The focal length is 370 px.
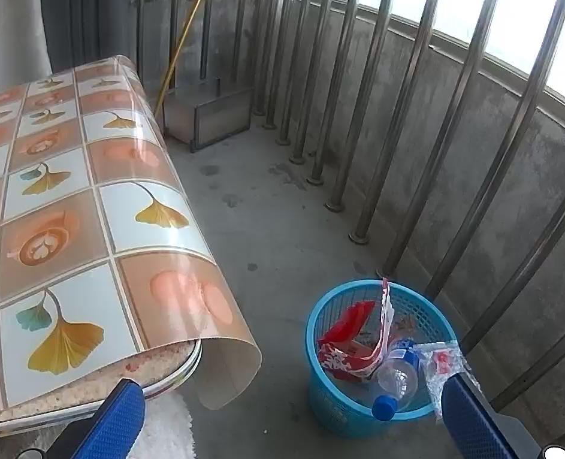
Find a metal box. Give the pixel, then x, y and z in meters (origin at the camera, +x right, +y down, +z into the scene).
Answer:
[214,115], at (-0.263, -0.448, 1.371)

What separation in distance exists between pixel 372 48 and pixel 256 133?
815mm

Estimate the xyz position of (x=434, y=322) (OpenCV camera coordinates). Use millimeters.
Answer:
(299, 176, 665)

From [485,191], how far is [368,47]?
22.26 inches

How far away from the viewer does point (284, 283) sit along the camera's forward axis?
0.982 m

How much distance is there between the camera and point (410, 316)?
2.298ft

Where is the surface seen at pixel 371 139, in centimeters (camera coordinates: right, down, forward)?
(26.9, -27.9, 108.4)

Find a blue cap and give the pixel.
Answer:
(385,408)

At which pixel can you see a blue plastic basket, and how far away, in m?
[337, 411], 0.568 m

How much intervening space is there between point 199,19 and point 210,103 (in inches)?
22.78

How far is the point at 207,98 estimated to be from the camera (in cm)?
147.3

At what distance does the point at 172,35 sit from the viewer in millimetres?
1505

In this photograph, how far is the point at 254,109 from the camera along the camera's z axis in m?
1.749

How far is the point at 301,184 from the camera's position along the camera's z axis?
4.429 feet

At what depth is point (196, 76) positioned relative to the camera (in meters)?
1.713

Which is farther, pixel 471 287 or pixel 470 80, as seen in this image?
pixel 471 287

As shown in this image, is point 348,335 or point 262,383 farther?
point 262,383

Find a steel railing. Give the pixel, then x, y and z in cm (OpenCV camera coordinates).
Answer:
(513, 135), at (45.0, -20.1, 61.0)

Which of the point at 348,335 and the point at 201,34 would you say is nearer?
the point at 348,335

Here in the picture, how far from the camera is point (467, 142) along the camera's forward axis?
2.670 ft

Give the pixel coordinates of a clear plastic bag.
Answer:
(441, 361)

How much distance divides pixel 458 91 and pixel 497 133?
0.143m
